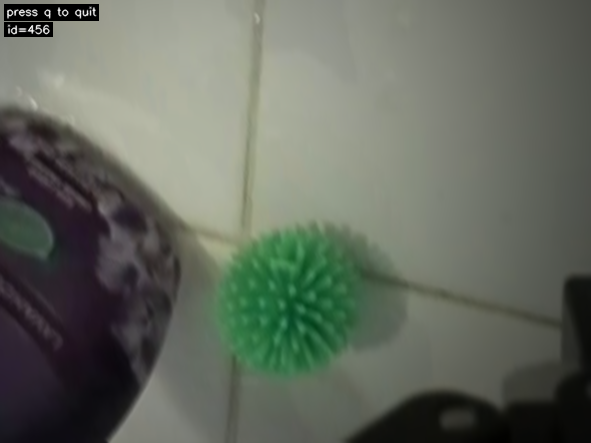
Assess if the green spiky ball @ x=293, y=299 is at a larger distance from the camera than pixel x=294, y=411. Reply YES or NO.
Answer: NO
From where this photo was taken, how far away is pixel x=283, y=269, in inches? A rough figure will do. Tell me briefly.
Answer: I'd estimate 11 in.
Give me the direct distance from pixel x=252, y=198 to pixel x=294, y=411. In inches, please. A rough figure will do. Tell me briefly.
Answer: Approximately 3 in.
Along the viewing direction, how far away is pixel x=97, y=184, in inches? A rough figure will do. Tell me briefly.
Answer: Estimated at 11 in.
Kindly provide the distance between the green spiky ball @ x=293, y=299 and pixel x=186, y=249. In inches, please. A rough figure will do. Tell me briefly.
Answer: About 2 in apart.
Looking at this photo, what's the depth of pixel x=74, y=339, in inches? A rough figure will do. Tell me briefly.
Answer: The camera is 10 in from pixel x=74, y=339.
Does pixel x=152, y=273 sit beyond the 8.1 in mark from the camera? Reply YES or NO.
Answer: YES
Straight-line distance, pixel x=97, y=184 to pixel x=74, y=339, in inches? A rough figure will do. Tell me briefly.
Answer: Roughly 2 in in a straight line.
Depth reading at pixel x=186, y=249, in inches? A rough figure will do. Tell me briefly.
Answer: That's 12 in.
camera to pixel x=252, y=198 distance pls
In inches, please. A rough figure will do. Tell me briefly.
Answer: 11 in or so.
